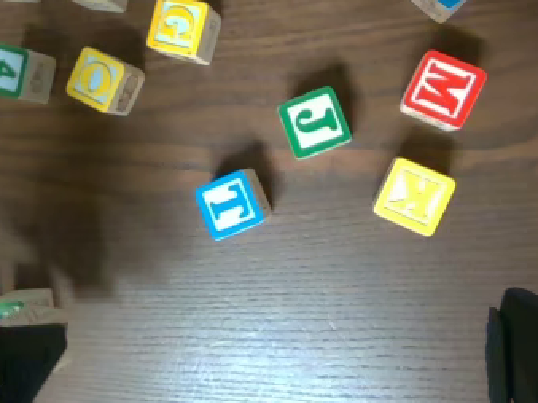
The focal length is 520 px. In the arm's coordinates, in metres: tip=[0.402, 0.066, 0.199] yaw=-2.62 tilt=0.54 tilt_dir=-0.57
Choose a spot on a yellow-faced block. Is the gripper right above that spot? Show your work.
Yellow-faced block: pixel (417, 188)
Where the gripper would land: (313, 237)
Gap right in the picture ≈ 0.053 m
Gap up in the picture ≈ 0.028 m
Picture right, in the arm's axes = (cos(yaw), sin(yaw)) = (cos(-2.62), sin(-2.62)) = (-0.867, -0.498)
Picture up, in the arm's axes = (-sin(yaw), cos(yaw)) = (0.498, -0.867)
Move = gap right * picture right + gap up * picture up = 0.053 * (-0.867, -0.498) + 0.028 * (0.498, -0.867) = (-0.032, -0.051) m
Goal = tip + move = (0.402, 0.066) + (-0.032, -0.051) = (0.370, 0.015) m
Length of the move = sqrt((-0.032)^2 + (-0.051)^2) = 0.060 m
Lined up (within 0.02 m)? 0.060 >= 0.02, so no
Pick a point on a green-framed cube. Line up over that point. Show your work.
Green-framed cube: pixel (314, 123)
Where the gripper would land: (313, 237)
Gap right in the picture ≈ 0.003 m
Gap up in the picture ≈ 0.062 m
Picture right, in the arm's axes = (cos(yaw), sin(yaw)) = (cos(-2.62), sin(-2.62)) = (-0.867, -0.498)
Picture up, in the arm's axes = (-sin(yaw), cos(yaw)) = (0.498, -0.867)
Move = gap right * picture right + gap up * picture up = 0.003 * (-0.867, -0.498) + 0.062 * (0.498, -0.867) = (0.028, -0.055) m
Goal = tip + move = (0.402, 0.066) + (0.028, -0.055) = (0.430, 0.011) m
Length of the move = sqrt(0.028^2 + (-0.055)^2) = 0.062 m
Lined up before the move (within 0.02 m)? 0.062 >= 0.02, so no
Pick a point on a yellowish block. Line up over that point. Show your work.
Yellowish block: pixel (105, 80)
Where the gripper would land: (313, 237)
Gap right in the picture ≈ -0.114 m
Gap up in the picture ≈ 0.089 m
Picture right, in the arm's axes = (cos(yaw), sin(yaw)) = (cos(-2.62), sin(-2.62)) = (-0.867, -0.498)
Picture up, in the arm's axes = (-sin(yaw), cos(yaw)) = (0.498, -0.867)
Move = gap right * picture right + gap up * picture up = -0.114 * (-0.867, -0.498) + 0.089 * (0.498, -0.867) = (0.143, -0.020) m
Goal = tip + move = (0.402, 0.066) + (0.143, -0.020) = (0.545, 0.046) m
Length of the move = sqrt(0.143^2 + (-0.020)^2) = 0.144 m
Lined up before the move (within 0.02 m)? 0.144 >= 0.02, so no
